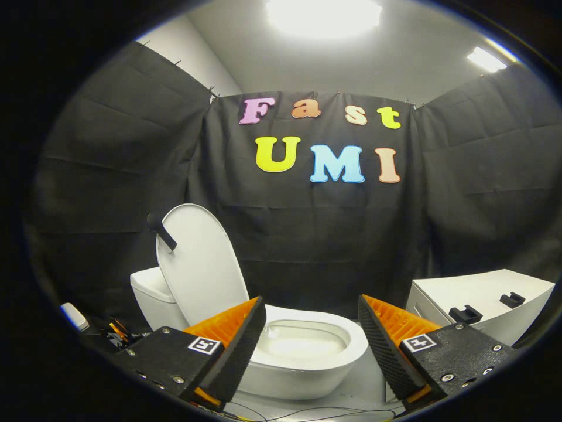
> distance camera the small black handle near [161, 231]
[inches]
15.0
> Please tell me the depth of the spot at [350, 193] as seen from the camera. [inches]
46.5
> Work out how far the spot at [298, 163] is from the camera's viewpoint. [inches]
48.1
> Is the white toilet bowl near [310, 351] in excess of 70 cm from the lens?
no
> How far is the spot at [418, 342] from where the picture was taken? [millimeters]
52
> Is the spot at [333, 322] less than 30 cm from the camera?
no
